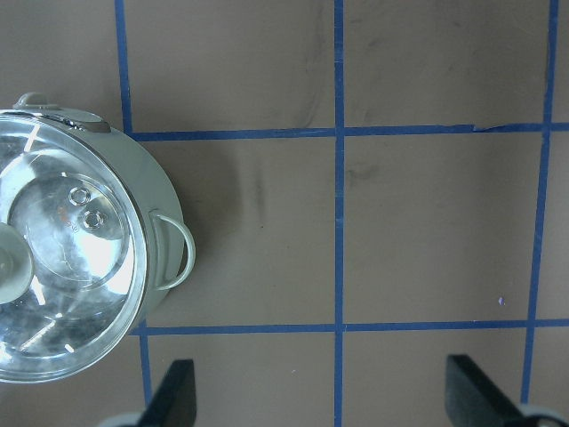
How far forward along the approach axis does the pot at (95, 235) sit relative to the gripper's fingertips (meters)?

0.276 m

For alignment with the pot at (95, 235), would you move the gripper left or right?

left

